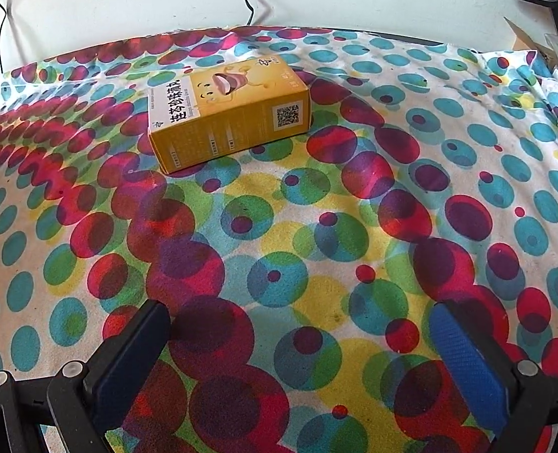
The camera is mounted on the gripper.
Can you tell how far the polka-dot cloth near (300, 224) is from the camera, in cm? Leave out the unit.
13.8
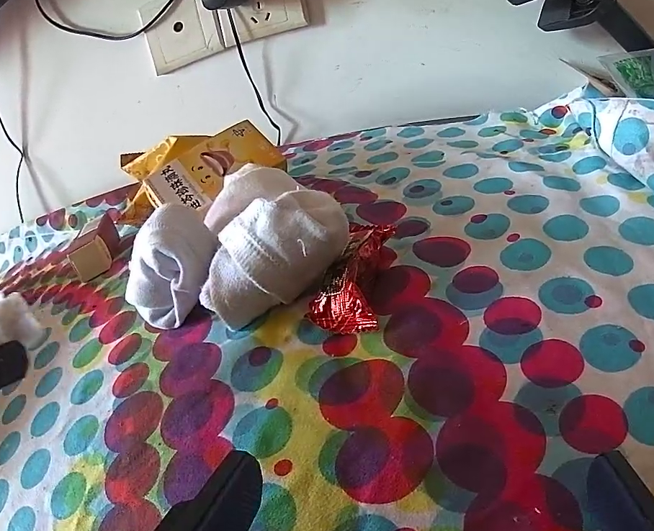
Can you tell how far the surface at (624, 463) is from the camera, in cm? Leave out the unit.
7.9
